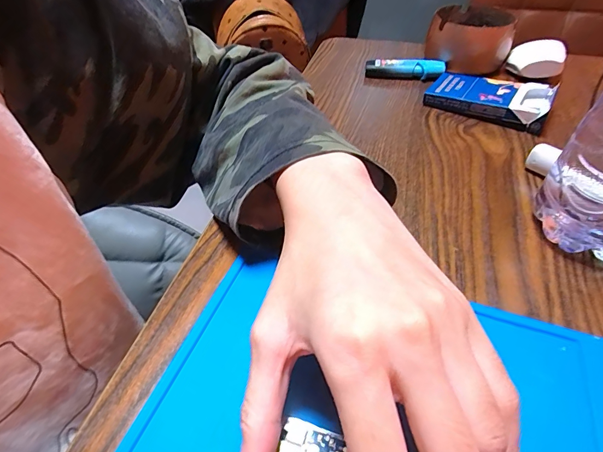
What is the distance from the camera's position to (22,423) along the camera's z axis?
0.24m

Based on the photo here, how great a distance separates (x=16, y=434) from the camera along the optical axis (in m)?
0.24

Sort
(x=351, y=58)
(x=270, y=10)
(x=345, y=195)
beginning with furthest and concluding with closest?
(x=270, y=10)
(x=351, y=58)
(x=345, y=195)

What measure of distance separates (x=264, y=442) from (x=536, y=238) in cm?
20.8

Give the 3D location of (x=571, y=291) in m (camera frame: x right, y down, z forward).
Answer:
(0.152, 0.036, 0.217)

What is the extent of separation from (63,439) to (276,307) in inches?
8.92

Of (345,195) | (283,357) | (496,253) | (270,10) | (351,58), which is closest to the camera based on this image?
(283,357)

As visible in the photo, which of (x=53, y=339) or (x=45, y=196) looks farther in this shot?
(x=53, y=339)

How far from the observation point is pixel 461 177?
0.29m

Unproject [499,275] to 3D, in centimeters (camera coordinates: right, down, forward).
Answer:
(11.7, 2.9, 22.7)

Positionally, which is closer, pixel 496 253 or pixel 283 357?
pixel 283 357

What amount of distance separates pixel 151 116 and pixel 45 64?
72 mm

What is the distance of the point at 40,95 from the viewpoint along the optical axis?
20.6 cm

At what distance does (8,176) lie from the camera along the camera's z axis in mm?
188

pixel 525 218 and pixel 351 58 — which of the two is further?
pixel 351 58

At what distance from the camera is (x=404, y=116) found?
356 millimetres

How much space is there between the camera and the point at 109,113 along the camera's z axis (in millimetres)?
248

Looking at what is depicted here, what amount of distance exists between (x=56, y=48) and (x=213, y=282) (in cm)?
15.6

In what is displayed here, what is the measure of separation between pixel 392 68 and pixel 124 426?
0.39 meters

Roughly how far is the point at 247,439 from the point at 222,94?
24.8cm

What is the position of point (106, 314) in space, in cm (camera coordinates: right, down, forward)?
(-13.7, 6.2, 26.8)

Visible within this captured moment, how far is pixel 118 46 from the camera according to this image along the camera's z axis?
8.87 inches

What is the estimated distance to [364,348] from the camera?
115 mm
